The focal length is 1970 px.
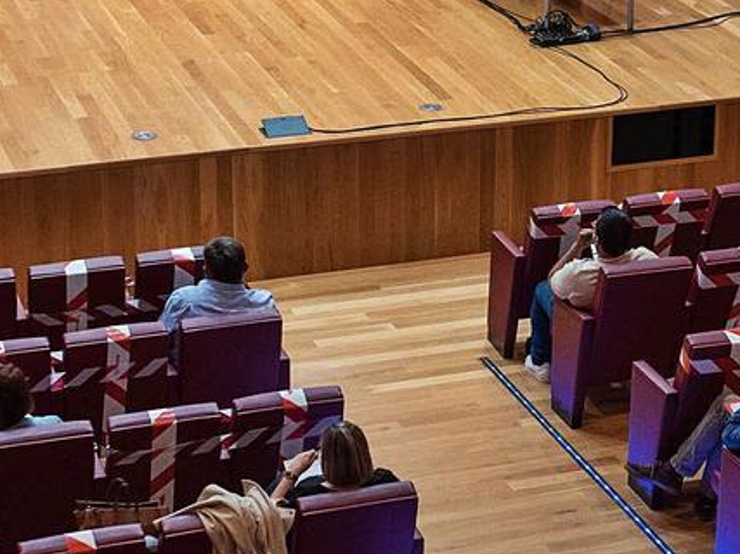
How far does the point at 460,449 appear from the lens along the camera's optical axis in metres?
6.90

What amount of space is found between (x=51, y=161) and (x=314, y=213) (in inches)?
44.9

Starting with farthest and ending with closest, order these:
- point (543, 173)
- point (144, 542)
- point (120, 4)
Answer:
point (120, 4) → point (543, 173) → point (144, 542)

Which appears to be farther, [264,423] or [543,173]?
[543,173]

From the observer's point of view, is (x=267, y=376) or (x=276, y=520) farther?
(x=267, y=376)

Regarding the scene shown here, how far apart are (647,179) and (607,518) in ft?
10.2

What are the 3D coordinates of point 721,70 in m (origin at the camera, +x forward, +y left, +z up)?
(9.65, -1.74, 1.02)

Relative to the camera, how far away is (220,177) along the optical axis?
8547mm

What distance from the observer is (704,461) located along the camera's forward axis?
621cm

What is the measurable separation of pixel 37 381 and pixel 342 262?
103 inches

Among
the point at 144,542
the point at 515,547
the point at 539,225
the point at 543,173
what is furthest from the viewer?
the point at 543,173

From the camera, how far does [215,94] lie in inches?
365

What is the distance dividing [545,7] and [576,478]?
13.9ft

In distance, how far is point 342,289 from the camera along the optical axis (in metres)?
8.47

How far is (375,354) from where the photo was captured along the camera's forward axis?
774cm

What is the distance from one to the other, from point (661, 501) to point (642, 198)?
1602 millimetres

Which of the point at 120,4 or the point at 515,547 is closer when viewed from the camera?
the point at 515,547

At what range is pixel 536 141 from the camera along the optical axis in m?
8.94

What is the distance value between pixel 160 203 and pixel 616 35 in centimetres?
292

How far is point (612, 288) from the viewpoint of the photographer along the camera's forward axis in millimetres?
6736

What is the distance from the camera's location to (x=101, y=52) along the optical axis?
32.7ft

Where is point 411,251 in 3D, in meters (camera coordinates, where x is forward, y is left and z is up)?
(8.83, -0.19, 0.11)

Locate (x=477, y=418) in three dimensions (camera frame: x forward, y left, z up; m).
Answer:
(7.14, -0.39, -0.51)
